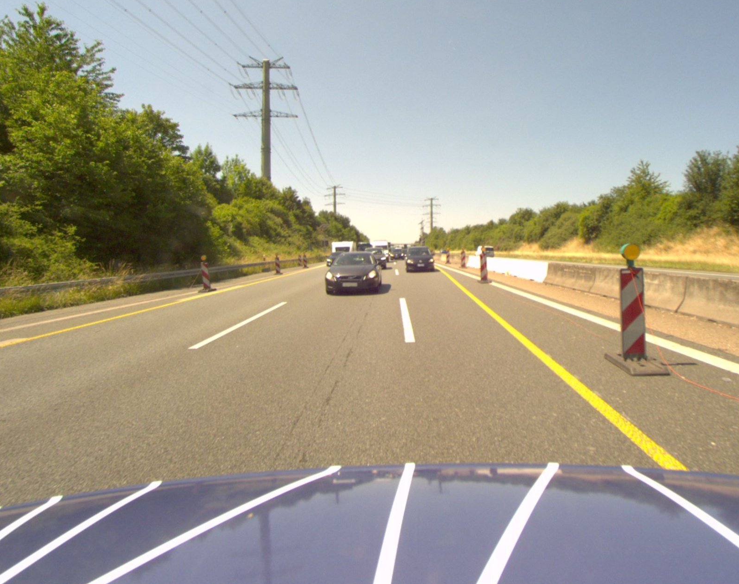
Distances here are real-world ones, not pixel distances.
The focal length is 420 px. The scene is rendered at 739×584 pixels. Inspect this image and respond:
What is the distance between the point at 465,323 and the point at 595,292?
5.44 metres

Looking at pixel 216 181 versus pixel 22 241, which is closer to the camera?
pixel 22 241

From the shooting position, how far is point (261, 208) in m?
57.2

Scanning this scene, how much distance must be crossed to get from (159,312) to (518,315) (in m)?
10.2

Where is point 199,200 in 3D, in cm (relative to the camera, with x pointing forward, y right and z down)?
(2830, -1086, -605)

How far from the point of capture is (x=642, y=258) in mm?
36758

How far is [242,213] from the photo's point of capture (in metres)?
50.8

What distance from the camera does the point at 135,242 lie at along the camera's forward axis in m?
24.1

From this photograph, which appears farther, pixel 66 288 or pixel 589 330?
pixel 66 288

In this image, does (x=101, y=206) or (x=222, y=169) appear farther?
(x=222, y=169)

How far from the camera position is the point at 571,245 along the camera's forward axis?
6398 cm

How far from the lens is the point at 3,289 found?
44.5ft

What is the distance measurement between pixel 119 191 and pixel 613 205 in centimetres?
5709

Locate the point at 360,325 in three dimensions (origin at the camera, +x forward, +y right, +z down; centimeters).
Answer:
(939, -14, 70)

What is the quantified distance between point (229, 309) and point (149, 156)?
16133 mm

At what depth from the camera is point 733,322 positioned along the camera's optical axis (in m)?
6.82

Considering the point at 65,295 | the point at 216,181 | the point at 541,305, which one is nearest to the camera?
the point at 541,305

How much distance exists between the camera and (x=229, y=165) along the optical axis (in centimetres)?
6162

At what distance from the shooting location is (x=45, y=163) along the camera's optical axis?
715 inches

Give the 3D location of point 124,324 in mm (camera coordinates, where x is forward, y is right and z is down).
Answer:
(11164, -5906, 733)

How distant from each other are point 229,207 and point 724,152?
2090 inches

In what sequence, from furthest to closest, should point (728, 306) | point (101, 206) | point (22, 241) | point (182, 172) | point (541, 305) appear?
point (182, 172)
point (101, 206)
point (22, 241)
point (541, 305)
point (728, 306)

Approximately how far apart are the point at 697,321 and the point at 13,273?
18.4 m
